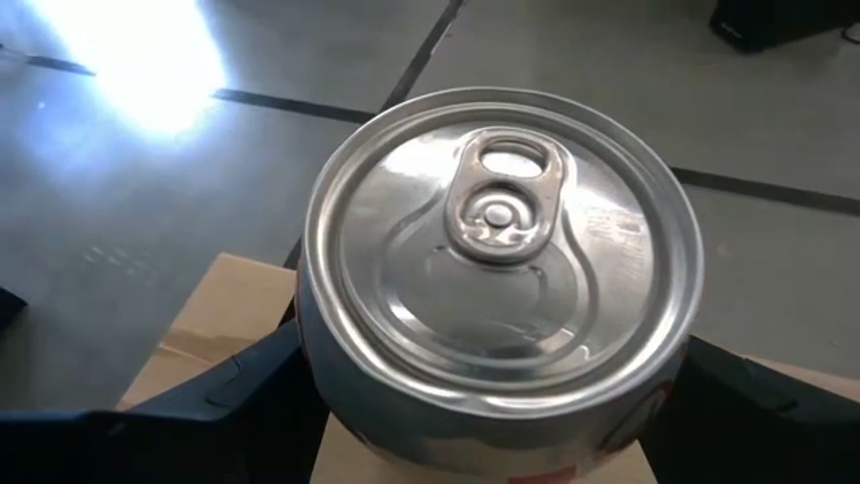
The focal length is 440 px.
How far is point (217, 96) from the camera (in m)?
1.89
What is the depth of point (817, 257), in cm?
125.0
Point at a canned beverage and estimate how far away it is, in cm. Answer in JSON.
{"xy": [503, 266], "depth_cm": 7.3}
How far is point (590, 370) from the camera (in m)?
0.07
